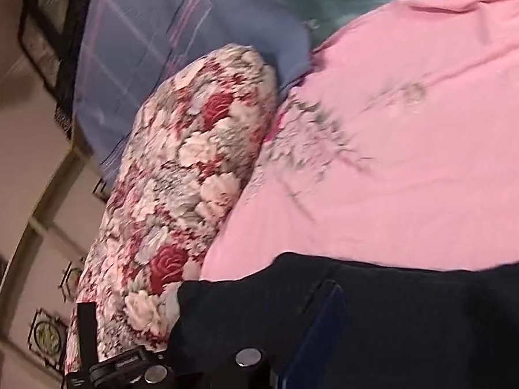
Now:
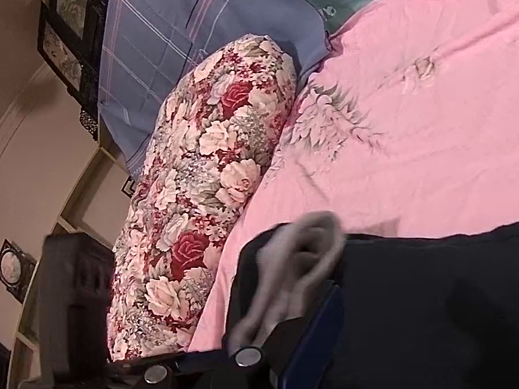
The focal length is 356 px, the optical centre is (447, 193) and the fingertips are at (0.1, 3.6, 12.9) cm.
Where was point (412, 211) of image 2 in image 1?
[406, 241]
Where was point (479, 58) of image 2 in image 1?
[470, 88]
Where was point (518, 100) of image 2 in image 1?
[510, 135]
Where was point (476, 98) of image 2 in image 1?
[468, 130]
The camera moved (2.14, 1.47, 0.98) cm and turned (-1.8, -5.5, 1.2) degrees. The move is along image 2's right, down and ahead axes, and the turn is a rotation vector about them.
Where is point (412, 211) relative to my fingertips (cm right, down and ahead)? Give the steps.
Same point in image 1: (406, 241)
Lens distortion: small
With the camera's turn undone = (406, 241) rotated by (1.8, 5.5, -1.2) degrees = (441, 230)
Shift in x = 441 - 412 = 29 px
Pixels from centre = 441 - 447 = -6 px
Depth = (focal length · move right - pixels from centre · move ahead) / shift = (356 · 2.14 - (-6) · 0.98) / 29 = (761.84 - (-5.88)) / 29 = 767.72 / 29 = 26.5 cm
Right of the camera = (x - centre x) · depth / focal length = (412 - 447) · 26.5 / 356 = -2.6 cm
Down from the camera = (y - centre y) · depth / focal length = (211 - 193) · 26.5 / 356 = 1.3 cm
Offset = (right, down, depth) - fingertips = (-2.6, 1.3, 26.5) - (0.1, 3.6, 12.9) = (-2.7, -2.3, 13.6) cm
Between the fingers? no
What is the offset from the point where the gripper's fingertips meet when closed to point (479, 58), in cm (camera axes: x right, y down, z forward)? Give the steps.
Same point in image 1: (470, 88)
Lens distortion: too large to triangulate
Depth by eye ≈ 32.2 cm
Right of the camera ≈ 3.0 cm
Down from the camera ≈ -12.9 cm
Offset = (right, down, depth) - fingertips = (3.0, -12.9, 32.2) - (0.1, 3.6, 12.9) = (2.9, -16.5, 19.3) cm
Between the fingers? no
